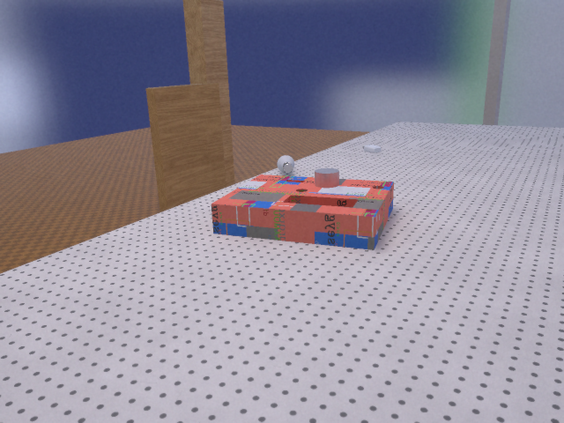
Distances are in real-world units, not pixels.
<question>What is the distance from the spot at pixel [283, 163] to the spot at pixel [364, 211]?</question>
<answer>29 cm</answer>
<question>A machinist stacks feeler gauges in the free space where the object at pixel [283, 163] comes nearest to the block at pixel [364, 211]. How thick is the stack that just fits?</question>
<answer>11 cm</answer>
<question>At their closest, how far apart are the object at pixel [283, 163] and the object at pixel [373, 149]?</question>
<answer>19 cm</answer>
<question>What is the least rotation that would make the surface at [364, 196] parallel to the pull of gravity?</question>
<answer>90°</answer>
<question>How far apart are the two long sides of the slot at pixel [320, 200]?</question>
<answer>3 cm</answer>
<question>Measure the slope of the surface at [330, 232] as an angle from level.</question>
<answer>90°</answer>
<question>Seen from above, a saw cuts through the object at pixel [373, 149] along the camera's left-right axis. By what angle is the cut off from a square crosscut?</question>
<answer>24°</answer>
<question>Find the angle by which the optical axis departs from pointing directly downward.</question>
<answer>72°</answer>
